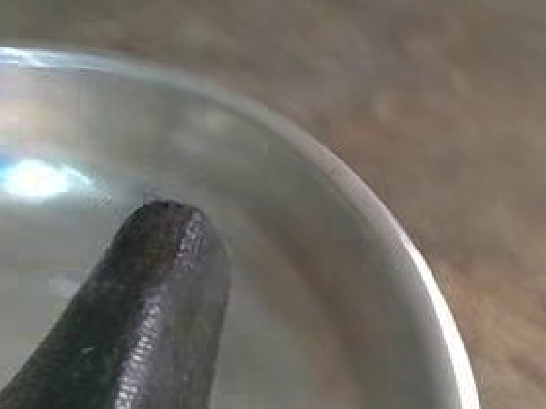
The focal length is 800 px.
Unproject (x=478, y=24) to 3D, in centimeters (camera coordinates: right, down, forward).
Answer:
(6.6, -5.8, 24.9)

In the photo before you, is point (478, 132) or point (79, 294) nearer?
point (79, 294)

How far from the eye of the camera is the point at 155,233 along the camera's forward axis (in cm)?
9.0

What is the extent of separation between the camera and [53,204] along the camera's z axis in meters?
0.185

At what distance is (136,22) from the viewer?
0.803 ft

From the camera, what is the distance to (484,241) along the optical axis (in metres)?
0.186

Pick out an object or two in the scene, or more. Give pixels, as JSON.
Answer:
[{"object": "steel plate", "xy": [0, 355]}]

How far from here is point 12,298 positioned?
0.173 meters

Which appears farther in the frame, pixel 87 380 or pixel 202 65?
pixel 202 65

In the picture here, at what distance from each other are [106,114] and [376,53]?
0.089m

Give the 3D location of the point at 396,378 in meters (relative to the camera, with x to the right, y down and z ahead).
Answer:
(0.025, 0.034, 0.157)

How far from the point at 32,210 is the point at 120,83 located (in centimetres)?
3.5

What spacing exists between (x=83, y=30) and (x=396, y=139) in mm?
101

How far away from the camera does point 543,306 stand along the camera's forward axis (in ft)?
0.572

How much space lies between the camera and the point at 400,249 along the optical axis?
179 mm

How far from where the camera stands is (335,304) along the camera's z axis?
168 mm

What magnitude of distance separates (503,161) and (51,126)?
11.4 cm

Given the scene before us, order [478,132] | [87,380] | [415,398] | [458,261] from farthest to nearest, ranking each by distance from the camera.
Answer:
1. [478,132]
2. [458,261]
3. [415,398]
4. [87,380]
